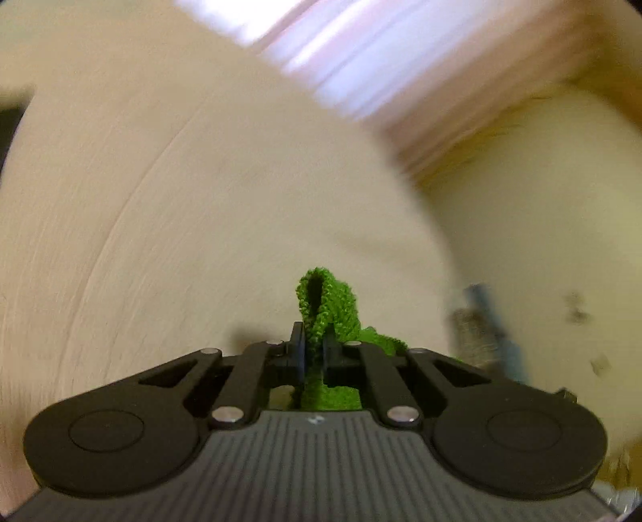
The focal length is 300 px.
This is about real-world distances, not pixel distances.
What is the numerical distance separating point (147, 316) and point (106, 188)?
0.099 meters

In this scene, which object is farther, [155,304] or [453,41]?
[453,41]

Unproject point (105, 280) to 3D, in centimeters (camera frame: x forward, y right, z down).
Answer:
(14.7, -12.5, 1.3)

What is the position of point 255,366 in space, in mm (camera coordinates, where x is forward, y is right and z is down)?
(86, -19, 33)

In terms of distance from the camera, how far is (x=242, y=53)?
579 mm

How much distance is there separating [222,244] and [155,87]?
8.73 inches

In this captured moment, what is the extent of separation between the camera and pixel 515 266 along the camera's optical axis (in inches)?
53.09

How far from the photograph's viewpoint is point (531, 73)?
3.958 feet

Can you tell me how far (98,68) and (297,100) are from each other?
509mm

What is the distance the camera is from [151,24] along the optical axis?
1.125ft

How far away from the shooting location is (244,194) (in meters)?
0.302

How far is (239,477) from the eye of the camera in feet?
0.139

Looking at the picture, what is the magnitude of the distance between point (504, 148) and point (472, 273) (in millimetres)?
786

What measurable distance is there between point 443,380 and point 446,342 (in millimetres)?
486

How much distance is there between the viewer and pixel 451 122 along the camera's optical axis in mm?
1494

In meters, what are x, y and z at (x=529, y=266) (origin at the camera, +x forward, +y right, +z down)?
(1.299, 1.107, 0.040)

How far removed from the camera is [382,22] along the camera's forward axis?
3.516 feet

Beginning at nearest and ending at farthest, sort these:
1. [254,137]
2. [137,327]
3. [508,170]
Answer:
[137,327] → [254,137] → [508,170]

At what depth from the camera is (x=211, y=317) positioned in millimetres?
195

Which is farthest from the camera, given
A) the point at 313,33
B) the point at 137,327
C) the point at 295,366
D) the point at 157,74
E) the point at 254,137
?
the point at 313,33

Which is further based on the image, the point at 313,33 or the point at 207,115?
the point at 313,33

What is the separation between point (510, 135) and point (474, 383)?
1.951 metres

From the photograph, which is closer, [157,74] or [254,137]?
[157,74]
